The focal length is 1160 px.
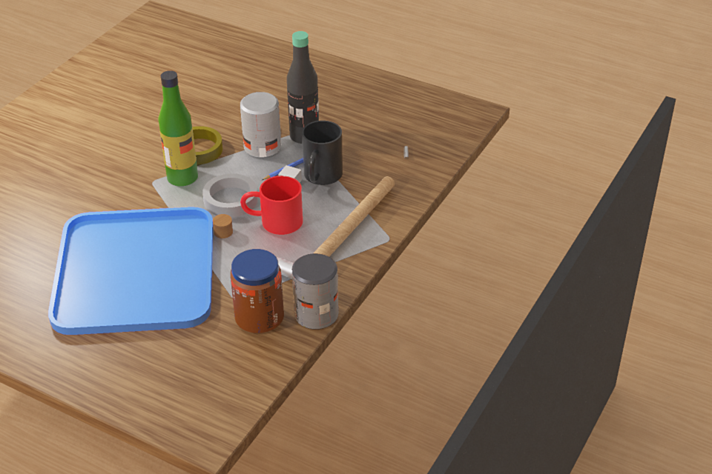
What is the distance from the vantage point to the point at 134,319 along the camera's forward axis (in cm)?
193.0

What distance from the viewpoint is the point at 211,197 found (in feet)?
7.02

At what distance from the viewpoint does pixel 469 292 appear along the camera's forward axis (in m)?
2.98

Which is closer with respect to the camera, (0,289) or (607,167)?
(0,289)

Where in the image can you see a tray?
(133, 271)

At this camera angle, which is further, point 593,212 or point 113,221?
point 113,221

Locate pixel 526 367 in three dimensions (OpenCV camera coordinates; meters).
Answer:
(0.262, 0.202, 1.784)

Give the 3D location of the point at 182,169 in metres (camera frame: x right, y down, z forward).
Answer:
(-0.327, -0.126, 2.177)

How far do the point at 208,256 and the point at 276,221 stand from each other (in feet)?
0.46

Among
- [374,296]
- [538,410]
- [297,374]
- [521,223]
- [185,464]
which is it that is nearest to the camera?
[185,464]

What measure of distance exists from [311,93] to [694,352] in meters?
1.22

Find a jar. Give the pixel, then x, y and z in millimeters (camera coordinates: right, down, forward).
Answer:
[256,290], at (-157, 85, 1838)

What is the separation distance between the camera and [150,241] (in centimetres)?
207.9

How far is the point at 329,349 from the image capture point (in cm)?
283.3

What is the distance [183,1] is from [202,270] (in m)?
2.30

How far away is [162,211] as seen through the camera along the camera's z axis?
2122 mm

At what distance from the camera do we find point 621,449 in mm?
2595

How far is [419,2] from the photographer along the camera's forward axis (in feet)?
13.43

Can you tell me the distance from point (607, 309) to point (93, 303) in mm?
998
